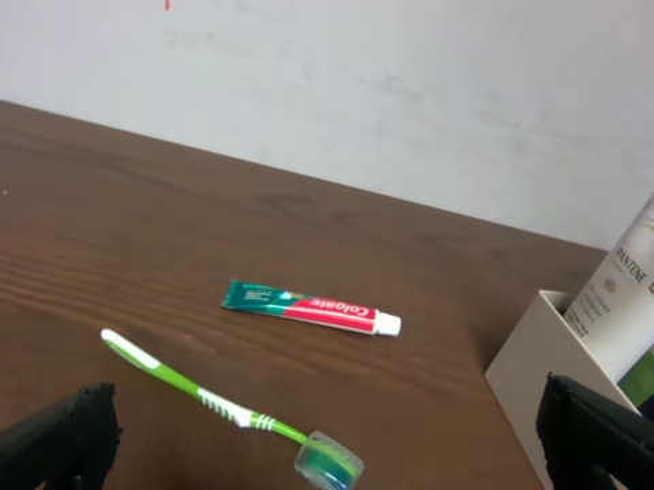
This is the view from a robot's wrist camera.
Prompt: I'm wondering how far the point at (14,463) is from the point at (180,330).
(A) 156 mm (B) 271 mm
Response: (B)

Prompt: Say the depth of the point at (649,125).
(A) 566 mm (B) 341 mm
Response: (A)

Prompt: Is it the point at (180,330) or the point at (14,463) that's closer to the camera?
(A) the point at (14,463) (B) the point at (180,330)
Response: (A)

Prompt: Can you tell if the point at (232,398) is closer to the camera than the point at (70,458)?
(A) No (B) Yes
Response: (A)

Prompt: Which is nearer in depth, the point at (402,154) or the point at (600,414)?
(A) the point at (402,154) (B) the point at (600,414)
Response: (B)

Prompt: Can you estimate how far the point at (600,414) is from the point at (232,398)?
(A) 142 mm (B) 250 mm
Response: (B)

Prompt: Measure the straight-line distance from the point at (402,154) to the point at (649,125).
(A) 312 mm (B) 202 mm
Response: (A)

